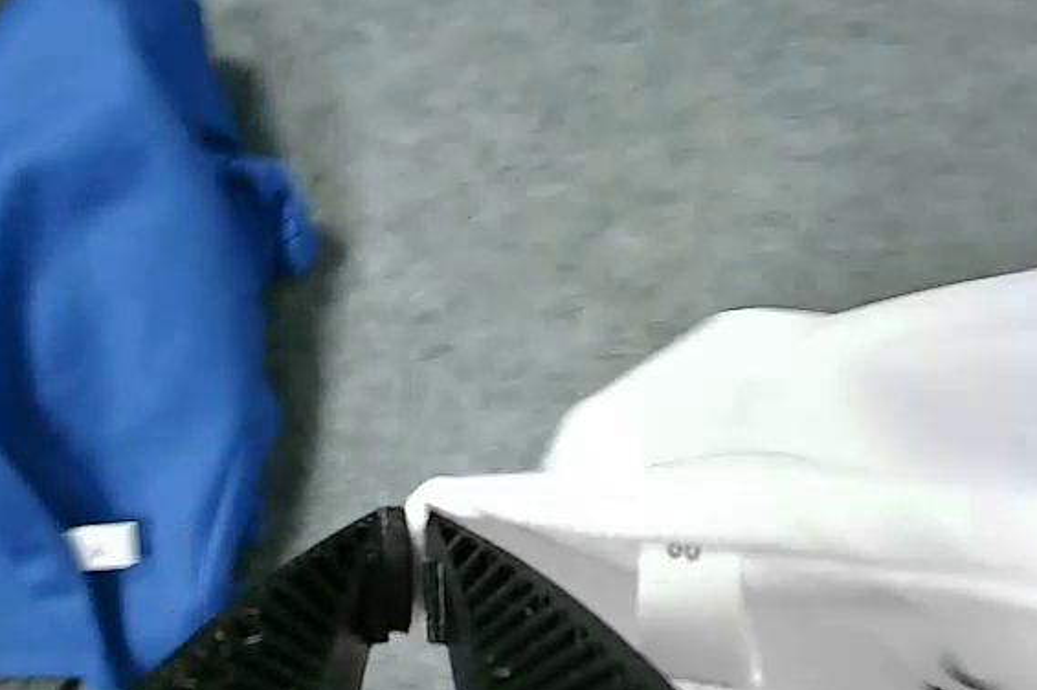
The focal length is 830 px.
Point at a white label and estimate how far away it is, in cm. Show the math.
Position in the image: (105, 545)
Edge pixels: (72, 551), (139, 544)
Size in the image = √((139 - 72)² + (551 - 544)²) = 67 px
Real size ≈ 2.0 cm
Depth = focal length × real size / size in the image = 830 × 2.0 / 67 = 24.8 cm
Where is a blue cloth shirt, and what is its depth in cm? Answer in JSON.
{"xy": [65, 334], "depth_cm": 24.7}
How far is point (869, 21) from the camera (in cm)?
28.3
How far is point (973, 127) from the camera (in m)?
0.27
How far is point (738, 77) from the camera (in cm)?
28.4
